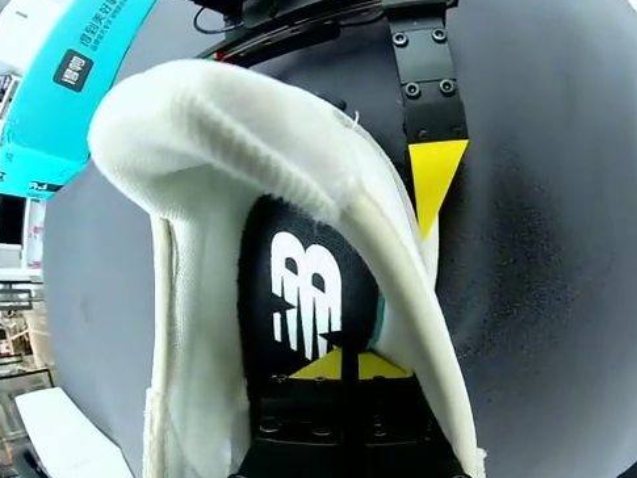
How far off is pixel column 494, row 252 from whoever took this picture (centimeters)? 11.2
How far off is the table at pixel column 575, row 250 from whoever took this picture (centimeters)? 9.5
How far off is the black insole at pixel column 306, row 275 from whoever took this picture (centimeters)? 11.5
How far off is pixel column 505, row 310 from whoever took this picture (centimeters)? 10.7
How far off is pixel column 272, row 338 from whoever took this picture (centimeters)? 11.8
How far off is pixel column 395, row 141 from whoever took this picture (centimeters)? 13.2
